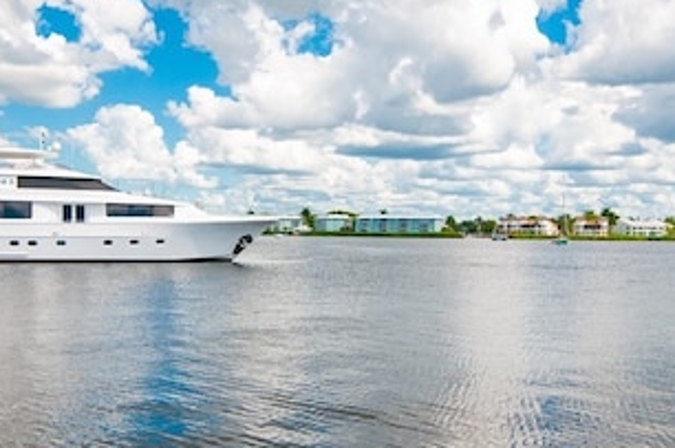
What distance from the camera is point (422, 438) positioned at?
10641 mm

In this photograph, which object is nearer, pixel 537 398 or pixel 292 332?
pixel 537 398

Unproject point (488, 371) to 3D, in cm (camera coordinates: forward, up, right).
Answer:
(1587, -321, 321)

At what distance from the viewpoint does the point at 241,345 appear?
60.9 feet

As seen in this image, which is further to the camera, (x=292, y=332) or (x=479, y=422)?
(x=292, y=332)

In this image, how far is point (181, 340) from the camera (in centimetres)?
1907

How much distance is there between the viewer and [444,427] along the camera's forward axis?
11260mm

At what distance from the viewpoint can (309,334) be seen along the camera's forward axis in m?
21.0

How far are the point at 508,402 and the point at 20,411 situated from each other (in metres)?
8.21

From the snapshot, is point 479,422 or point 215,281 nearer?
point 479,422

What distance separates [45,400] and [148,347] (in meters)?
5.85

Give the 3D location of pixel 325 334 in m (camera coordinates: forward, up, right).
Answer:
(21.07, -3.22, -0.38)

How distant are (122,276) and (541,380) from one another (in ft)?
100

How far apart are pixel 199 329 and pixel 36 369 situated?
6755 millimetres

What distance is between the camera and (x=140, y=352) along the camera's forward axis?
681 inches

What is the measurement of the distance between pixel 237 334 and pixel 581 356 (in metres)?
9.07

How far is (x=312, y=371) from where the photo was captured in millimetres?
15356

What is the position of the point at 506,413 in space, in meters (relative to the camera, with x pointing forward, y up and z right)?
(12.20, -3.16, 2.76)

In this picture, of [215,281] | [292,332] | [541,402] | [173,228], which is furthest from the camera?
[173,228]

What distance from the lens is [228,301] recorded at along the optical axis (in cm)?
2957

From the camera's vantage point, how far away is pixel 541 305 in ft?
102

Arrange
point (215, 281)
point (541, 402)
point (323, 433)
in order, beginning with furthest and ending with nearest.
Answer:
point (215, 281) → point (541, 402) → point (323, 433)

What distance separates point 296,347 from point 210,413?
6980mm
